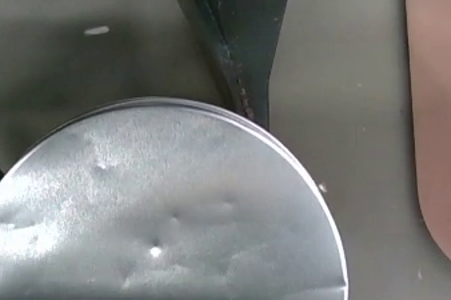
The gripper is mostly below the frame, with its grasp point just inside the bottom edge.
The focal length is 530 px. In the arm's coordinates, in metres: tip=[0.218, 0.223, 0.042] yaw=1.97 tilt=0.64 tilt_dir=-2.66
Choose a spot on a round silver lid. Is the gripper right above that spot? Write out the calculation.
Round silver lid: at (158, 275)
Spot straight below the gripper: (140, 287)
Gap right in the image ≈ 0.006 m
Gap up in the image ≈ 0.017 m
Image right, in the arm's axes = (cos(yaw), sin(yaw)) = (cos(1.97), sin(1.97)) = (-0.389, 0.921)
Image up, in the arm's axes = (-sin(yaw), cos(yaw)) = (-0.921, -0.389)
Move = gap right × image right + gap up × image up = 0.006 × (-0.389, 0.921) + 0.017 × (-0.921, -0.389) = (-0.018, -0.001) m
New position = tip + move = (0.218, 0.223) + (-0.018, -0.001) = (0.200, 0.222) m
Distance to move = √((-0.018)² + (-0.001)²) = 0.018 m
Lined up (within 0.02 m)? 0.018 < 0.02, so yes
